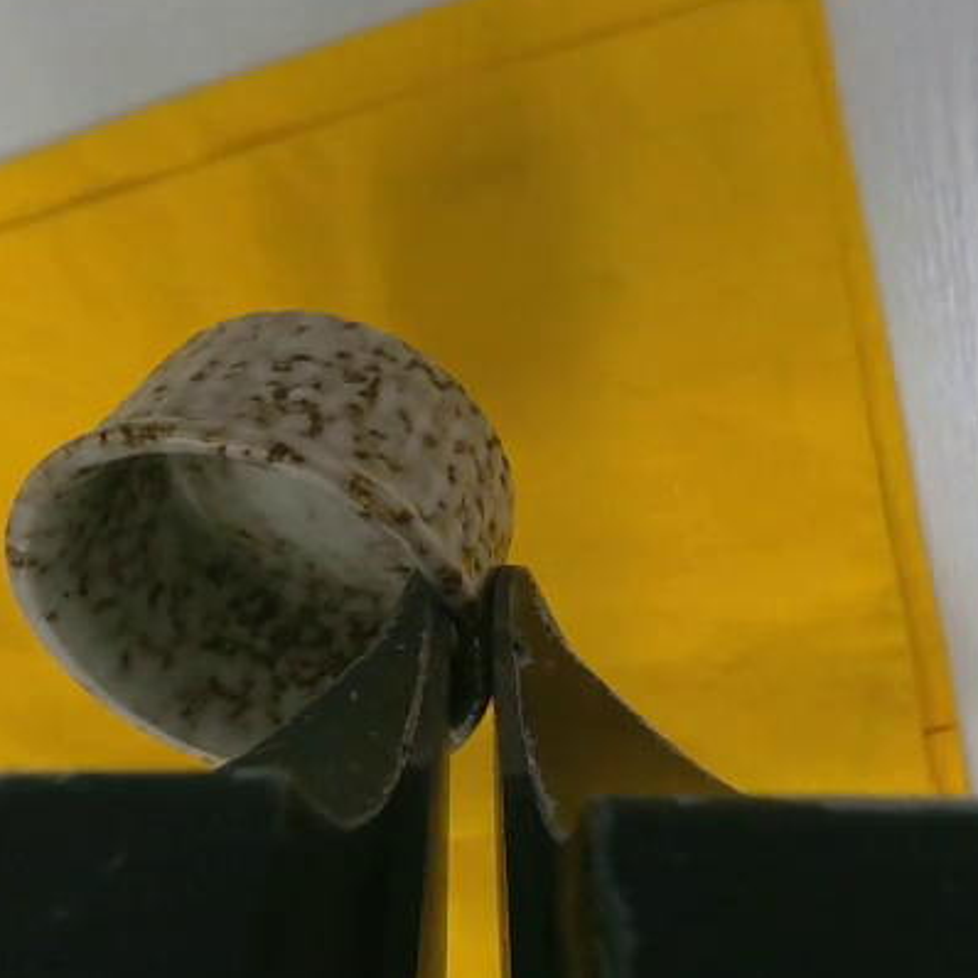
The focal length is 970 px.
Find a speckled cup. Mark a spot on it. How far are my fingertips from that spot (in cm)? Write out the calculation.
Where the fingertips would meet: at (476, 579), depth ≈ 14.9 cm
Speckled cup: at (210, 551), depth ≈ 16.7 cm
Forward = object depth - fingertip depth = 16.7 - 14.9 = 1.8 cm
Right of the fingertips ≈ -4.7 cm
Down from the fingertips ≈ -0.2 cm
Distance = √(forward² + right² + down²) = √(1.8² + (-4.7)² + (-0.2)²) = 5.0 cm
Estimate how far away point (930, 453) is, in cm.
19.7
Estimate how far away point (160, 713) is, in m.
0.155
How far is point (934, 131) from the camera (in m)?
0.173
